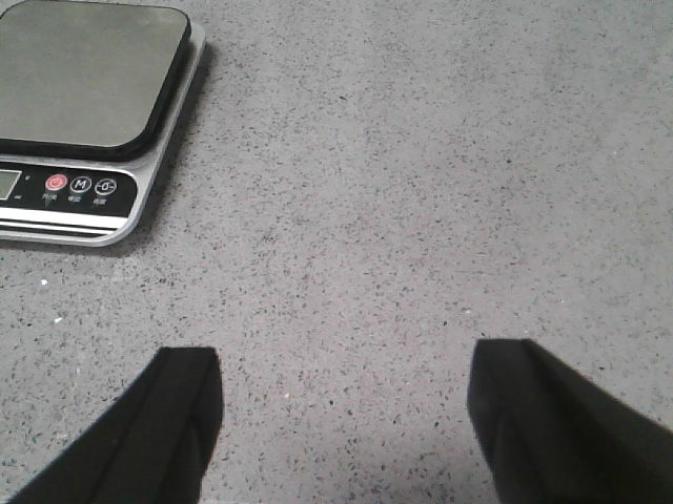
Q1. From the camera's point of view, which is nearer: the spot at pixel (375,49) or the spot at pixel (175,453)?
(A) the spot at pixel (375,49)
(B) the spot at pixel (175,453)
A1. B

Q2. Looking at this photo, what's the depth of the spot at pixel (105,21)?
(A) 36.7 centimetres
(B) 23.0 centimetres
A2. A

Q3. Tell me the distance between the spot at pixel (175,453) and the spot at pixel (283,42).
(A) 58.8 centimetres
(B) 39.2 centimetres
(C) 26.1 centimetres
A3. B

